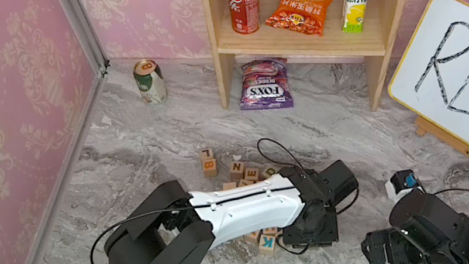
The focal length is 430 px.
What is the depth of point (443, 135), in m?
1.017
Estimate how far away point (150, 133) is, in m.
1.080
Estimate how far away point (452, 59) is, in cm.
97.2
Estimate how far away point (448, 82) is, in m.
0.977
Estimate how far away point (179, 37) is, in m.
1.189
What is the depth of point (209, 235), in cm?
47.7
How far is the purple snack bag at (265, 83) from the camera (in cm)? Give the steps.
Physical span ≈ 12.3 cm
Endpoints: (242, 85), (288, 81)
Span in pixels = sqrt((288 - 242)^2 + (85 - 81)^2) = 46 px
Distance = focal length * physical span / span in pixels = 430 * 12.3 / 46 = 115.0 cm
